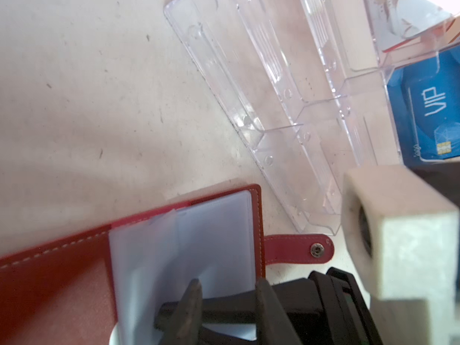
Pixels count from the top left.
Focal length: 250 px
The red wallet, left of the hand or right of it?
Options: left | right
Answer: left
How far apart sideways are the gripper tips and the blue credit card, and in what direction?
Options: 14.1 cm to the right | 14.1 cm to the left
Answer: 14.1 cm to the right
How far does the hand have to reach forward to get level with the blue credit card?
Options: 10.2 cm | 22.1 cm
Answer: 10.2 cm
